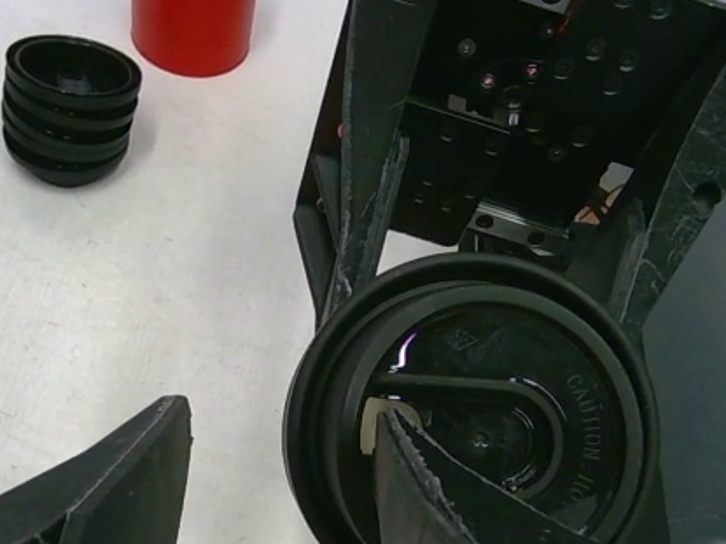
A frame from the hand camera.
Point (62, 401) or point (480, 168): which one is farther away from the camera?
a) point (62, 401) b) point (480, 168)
a
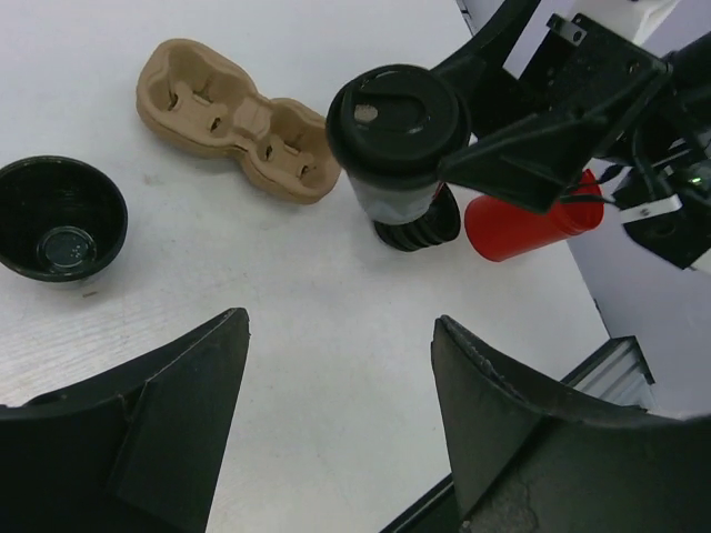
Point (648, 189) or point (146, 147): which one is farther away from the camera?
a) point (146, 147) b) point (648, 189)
a
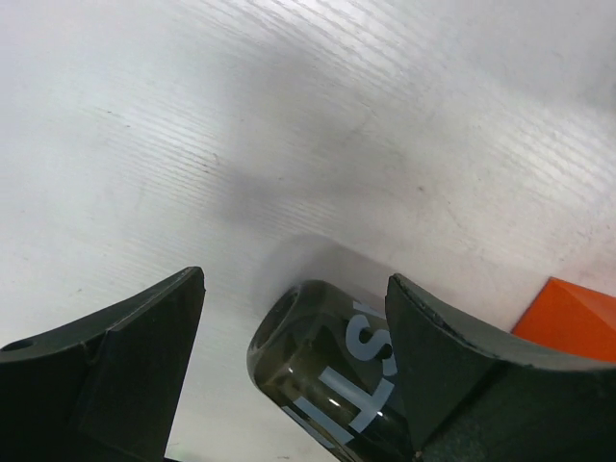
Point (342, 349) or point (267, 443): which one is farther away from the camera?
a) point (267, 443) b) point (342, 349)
a
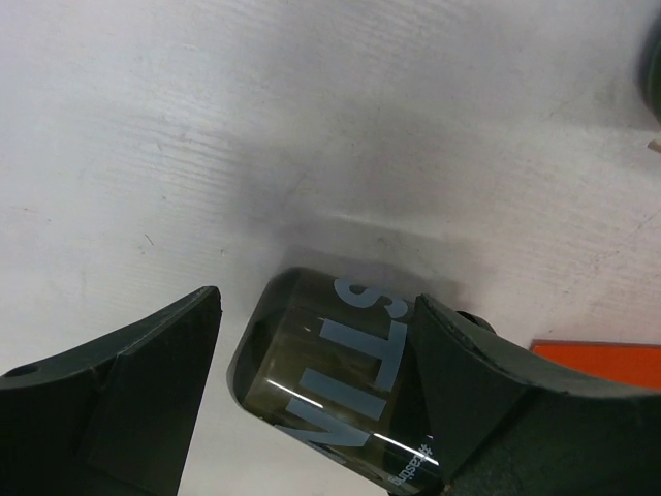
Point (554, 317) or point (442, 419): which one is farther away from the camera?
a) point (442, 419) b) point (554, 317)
b
